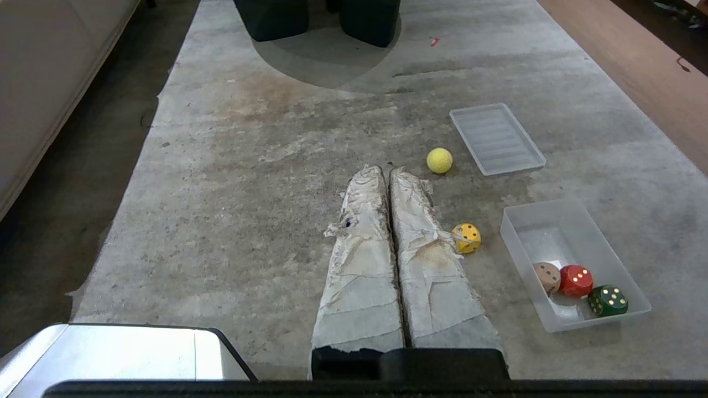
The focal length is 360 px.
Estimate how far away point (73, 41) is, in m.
0.994
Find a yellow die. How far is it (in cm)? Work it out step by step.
Pixel: (466, 231)
Edges: (463, 223), (471, 253)
Span in pixels = √((471 − 463)² + (253 − 223)²) = 31 px
Physical span ≈ 6.8 cm
Distance = focal length × physical span / span in pixels = 360 × 6.8 / 31 = 79.0 cm
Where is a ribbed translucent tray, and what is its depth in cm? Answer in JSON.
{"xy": [502, 148], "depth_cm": 100.0}
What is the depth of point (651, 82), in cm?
117.4
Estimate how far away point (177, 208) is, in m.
0.926
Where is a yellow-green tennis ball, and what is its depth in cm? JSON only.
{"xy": [438, 156], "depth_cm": 91.9}
